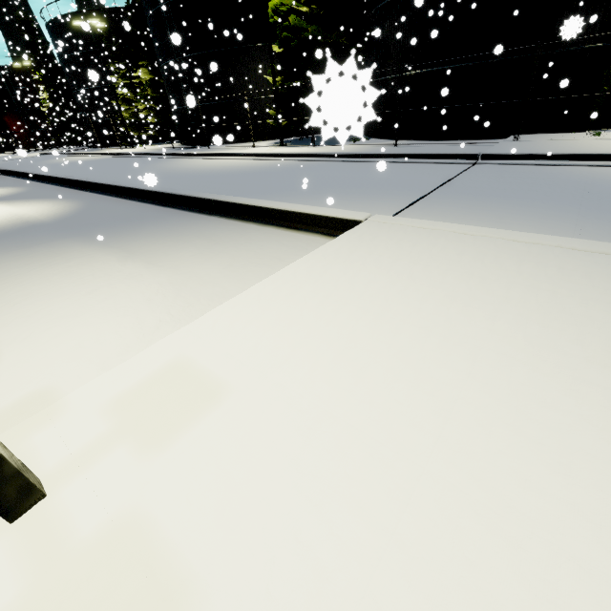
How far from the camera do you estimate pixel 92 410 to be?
2314 mm

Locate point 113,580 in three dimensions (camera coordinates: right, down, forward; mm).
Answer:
(-900, 1288, 1429)

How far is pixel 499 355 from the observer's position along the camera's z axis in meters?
2.42

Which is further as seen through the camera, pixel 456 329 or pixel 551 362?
pixel 456 329

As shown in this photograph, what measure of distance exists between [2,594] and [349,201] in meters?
7.77

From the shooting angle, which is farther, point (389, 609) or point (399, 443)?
point (399, 443)

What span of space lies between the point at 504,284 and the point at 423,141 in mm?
15217

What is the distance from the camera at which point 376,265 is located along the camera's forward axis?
12.9ft

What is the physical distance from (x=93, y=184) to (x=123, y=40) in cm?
3179

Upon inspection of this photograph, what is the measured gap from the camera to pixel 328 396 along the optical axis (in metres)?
2.22

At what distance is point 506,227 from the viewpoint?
17.5 feet

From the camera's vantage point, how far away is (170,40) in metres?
22.9

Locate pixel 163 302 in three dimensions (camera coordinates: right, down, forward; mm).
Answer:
(-1931, -46, 4160)

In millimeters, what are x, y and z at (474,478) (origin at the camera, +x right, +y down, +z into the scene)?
(932, 953, 1681)

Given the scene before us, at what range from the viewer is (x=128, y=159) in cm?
2288

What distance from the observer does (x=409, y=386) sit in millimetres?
2248

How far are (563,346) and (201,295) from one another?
4.17 meters

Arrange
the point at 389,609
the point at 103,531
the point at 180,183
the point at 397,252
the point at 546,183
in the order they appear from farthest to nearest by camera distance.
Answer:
the point at 180,183 → the point at 546,183 → the point at 397,252 → the point at 103,531 → the point at 389,609

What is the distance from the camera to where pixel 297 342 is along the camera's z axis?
2.78 meters

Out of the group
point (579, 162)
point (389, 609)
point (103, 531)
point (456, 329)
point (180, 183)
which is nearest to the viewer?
point (389, 609)

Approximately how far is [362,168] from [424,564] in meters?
11.9

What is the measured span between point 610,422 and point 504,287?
1647 mm

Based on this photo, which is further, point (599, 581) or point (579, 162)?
point (579, 162)
